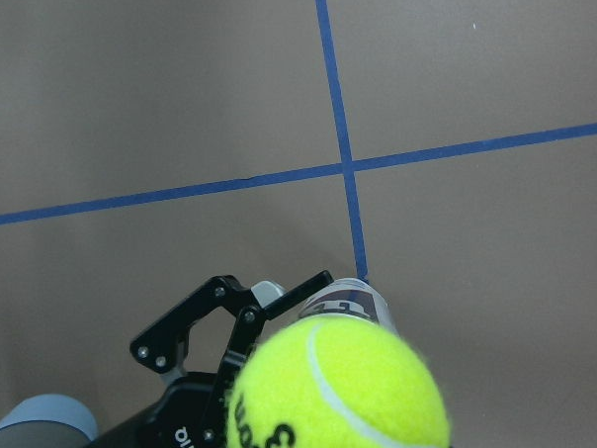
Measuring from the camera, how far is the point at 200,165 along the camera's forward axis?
436 millimetres

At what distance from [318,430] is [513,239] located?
353 mm

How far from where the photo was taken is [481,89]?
411 millimetres

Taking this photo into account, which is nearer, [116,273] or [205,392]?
[205,392]

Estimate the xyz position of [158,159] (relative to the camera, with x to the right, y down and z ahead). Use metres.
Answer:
(-0.135, -0.062, 0.440)

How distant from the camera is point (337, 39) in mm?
424

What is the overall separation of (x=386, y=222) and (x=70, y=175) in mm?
312

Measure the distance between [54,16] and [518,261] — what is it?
19.87 inches

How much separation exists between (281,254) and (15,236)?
26.9cm

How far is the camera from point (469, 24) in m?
0.412

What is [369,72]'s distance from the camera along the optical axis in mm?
421

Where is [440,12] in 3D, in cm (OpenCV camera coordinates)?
(13.0, -19.4, 41.5)

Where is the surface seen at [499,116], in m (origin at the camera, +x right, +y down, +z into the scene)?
(0.181, -0.097, 0.409)

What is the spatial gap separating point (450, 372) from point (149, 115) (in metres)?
0.370

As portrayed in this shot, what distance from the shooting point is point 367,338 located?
12.9 cm

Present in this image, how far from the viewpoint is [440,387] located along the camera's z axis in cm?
41.4

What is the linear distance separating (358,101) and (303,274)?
0.553 feet

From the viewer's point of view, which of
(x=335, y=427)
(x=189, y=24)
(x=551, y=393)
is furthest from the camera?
(x=189, y=24)

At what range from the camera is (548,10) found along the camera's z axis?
40.5 centimetres

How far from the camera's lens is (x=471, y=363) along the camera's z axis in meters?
0.410

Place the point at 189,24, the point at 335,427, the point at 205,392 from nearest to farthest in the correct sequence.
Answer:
the point at 335,427, the point at 205,392, the point at 189,24

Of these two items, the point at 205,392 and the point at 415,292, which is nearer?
the point at 205,392

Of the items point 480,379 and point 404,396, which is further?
point 480,379
